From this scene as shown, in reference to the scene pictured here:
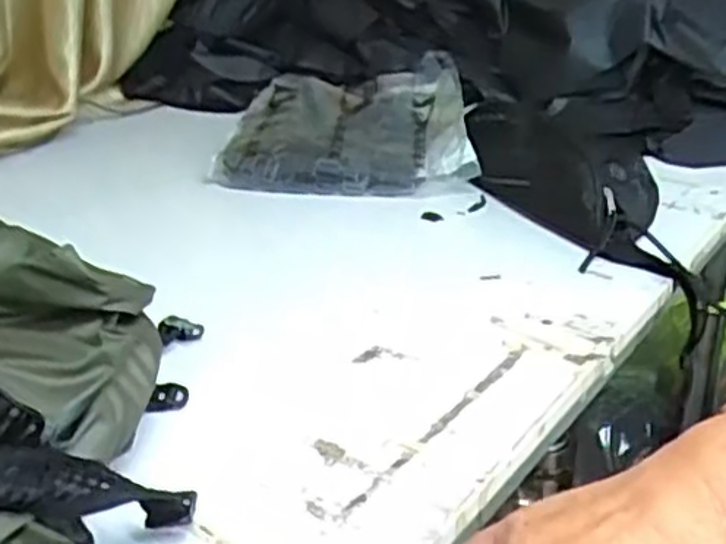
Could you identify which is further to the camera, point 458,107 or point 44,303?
point 458,107

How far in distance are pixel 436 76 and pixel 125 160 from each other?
0.393 metres

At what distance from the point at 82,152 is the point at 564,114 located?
1.983ft

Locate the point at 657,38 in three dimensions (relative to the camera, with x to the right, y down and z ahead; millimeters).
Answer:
(389, -308, 1145)

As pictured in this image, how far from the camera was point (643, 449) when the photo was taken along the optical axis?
3.750ft

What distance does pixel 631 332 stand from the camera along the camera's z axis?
700 mm

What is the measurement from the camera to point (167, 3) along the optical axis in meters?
1.151

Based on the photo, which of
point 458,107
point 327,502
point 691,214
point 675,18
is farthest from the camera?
point 675,18

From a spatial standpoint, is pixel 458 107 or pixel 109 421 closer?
pixel 109 421

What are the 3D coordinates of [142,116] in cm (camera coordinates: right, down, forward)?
(-28.1, -19.9, 111.2)

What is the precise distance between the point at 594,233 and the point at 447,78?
0.308 m

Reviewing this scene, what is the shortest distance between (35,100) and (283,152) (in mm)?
339

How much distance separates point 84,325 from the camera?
50.7 centimetres

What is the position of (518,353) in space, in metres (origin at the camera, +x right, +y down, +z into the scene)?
(0.121, 0.063, 0.671)

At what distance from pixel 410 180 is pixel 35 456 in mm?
577

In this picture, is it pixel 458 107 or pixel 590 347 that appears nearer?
pixel 590 347

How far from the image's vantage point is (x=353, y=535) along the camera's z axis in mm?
513

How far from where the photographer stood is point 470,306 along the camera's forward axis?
0.734 meters

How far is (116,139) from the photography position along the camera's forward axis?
108.1 centimetres

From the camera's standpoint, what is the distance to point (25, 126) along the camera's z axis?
103.6 centimetres

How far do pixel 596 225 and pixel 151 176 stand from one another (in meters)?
0.534

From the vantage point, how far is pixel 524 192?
0.876 metres

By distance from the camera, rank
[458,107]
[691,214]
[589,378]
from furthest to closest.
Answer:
[458,107], [691,214], [589,378]
